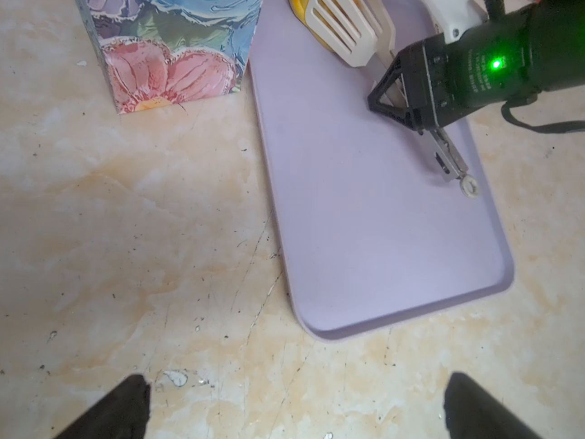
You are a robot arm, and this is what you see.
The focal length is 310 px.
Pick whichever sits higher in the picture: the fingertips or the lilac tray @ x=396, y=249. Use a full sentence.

The lilac tray @ x=396, y=249 is higher in the picture.

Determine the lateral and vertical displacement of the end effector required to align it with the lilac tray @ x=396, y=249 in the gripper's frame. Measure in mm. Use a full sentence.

The in-plane displacement from the gripper axis to the lilac tray @ x=396, y=249 amounts to 104 mm to the right and 75 mm down.

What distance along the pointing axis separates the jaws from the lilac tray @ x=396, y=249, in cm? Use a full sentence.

Measured along the approach axis, the fingertips are short of the lilac tray @ x=396, y=249 by 19.8 cm.

